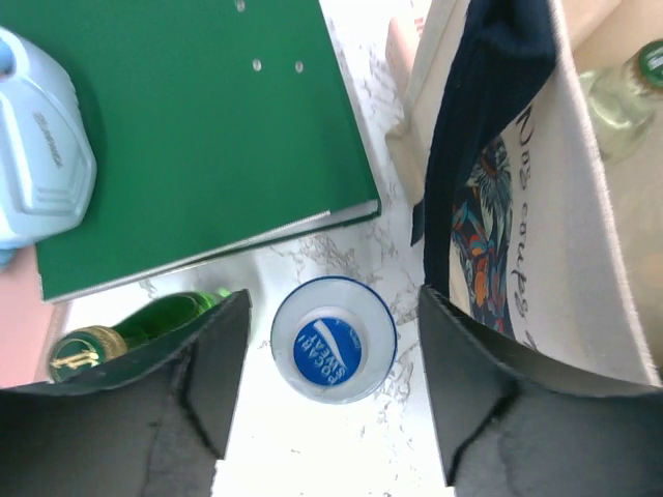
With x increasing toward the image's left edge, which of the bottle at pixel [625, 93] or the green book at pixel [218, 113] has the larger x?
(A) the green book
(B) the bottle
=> A
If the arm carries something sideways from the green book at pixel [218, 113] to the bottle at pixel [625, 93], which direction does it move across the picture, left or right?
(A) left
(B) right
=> B
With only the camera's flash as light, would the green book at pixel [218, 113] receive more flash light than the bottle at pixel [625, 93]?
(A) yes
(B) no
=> B
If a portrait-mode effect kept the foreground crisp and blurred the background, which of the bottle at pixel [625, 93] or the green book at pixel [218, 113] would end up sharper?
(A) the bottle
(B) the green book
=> A
